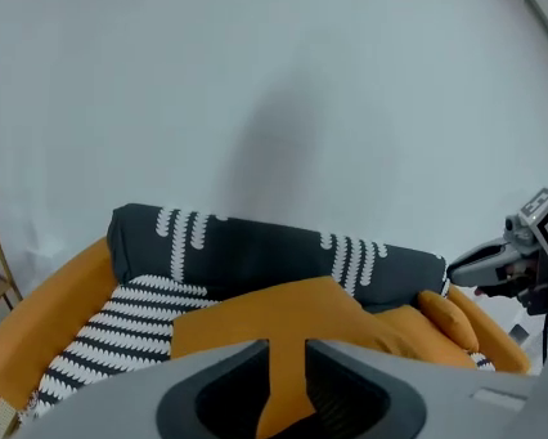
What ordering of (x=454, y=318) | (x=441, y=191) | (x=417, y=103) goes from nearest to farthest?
(x=454, y=318) → (x=417, y=103) → (x=441, y=191)

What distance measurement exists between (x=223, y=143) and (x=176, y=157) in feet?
0.562

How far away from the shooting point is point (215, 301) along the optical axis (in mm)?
631

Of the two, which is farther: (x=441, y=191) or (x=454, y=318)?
(x=441, y=191)

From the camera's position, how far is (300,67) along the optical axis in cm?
57.0

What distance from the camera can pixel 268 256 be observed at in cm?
68.2

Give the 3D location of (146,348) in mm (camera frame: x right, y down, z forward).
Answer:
(-358, 335, 408)

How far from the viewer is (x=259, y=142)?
25.35 inches

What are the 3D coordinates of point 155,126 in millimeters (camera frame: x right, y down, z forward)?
(-414, -332, 609)

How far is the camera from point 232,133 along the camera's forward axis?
2.075ft

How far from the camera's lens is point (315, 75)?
57.8 cm

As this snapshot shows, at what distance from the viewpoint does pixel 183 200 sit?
2.264 ft

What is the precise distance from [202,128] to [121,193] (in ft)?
1.340

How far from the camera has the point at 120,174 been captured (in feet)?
2.127

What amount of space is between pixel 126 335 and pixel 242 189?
1.943ft

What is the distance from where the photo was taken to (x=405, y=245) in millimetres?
782

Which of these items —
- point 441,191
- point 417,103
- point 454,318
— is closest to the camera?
point 454,318

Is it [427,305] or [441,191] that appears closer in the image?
[427,305]

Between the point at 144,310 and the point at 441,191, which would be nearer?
the point at 144,310

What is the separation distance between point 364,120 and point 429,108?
307 millimetres

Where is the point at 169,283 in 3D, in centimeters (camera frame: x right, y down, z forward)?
(-38.3, 22.2, 63.4)

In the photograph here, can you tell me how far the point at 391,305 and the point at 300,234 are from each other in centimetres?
53.9

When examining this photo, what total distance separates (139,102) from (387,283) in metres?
1.195
